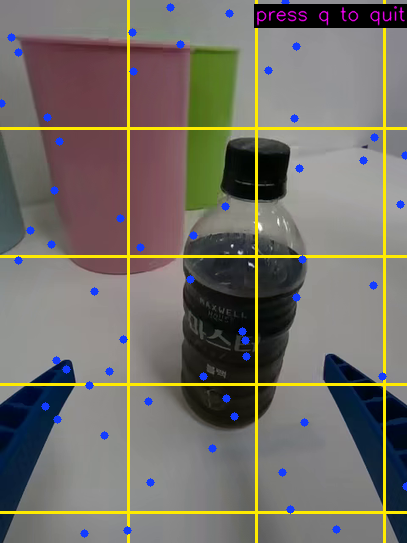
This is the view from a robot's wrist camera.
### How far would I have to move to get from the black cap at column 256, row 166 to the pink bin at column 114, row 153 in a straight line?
204 mm

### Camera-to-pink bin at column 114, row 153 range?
308 mm

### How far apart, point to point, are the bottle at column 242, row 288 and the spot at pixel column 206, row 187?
397 mm

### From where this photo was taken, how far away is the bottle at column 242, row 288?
162 mm

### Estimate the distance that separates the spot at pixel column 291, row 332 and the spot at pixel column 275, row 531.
163 mm

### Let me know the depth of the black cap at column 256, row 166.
145 mm

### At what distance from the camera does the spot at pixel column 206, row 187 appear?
532 mm

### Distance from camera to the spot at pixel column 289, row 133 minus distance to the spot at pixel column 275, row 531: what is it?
597 mm

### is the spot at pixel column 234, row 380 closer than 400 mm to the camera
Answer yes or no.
yes

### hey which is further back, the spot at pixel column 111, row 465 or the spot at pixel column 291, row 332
the spot at pixel column 291, row 332

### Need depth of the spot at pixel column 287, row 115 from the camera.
748 mm

